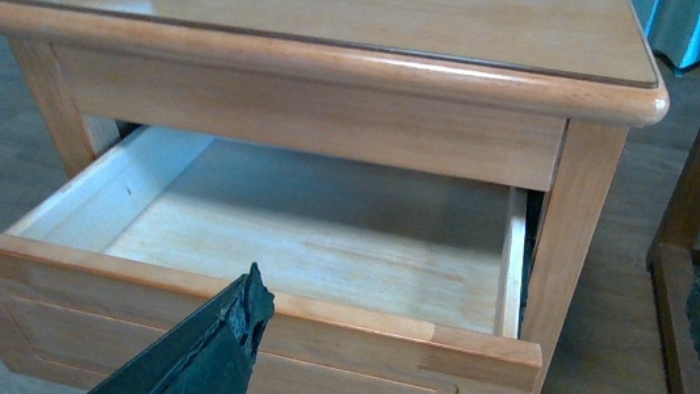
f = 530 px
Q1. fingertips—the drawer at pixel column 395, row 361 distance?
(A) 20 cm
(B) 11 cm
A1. A

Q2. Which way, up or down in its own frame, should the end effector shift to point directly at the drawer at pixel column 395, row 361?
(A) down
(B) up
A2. A

